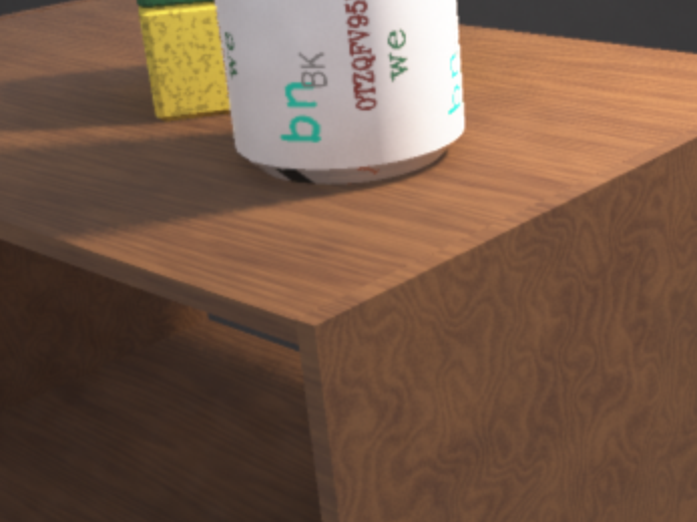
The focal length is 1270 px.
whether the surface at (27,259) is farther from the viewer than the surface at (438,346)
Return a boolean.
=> True
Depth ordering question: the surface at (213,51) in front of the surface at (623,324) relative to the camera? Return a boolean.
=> False
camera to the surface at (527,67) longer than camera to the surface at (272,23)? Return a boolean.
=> True
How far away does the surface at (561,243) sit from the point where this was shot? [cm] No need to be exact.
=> 30
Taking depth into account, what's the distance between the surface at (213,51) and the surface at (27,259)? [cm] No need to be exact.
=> 25
